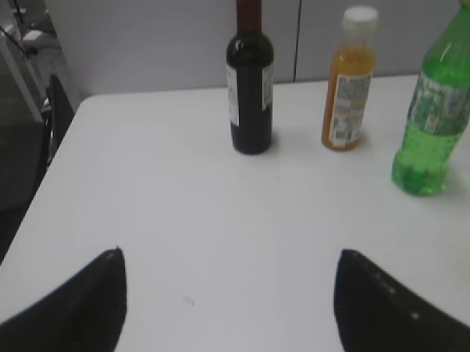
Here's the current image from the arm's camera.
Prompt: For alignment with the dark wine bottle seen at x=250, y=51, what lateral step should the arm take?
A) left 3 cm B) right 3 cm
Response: B) right 3 cm

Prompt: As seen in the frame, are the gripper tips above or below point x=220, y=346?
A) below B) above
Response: B) above

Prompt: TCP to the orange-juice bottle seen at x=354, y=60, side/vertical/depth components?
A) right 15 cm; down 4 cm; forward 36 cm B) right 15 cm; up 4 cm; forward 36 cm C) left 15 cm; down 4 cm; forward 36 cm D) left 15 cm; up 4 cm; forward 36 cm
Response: B) right 15 cm; up 4 cm; forward 36 cm

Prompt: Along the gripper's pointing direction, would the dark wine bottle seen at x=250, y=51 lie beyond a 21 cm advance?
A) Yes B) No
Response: A) Yes

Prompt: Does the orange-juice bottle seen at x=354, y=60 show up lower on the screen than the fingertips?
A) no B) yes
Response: A) no

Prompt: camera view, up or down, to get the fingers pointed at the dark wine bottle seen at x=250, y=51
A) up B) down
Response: A) up

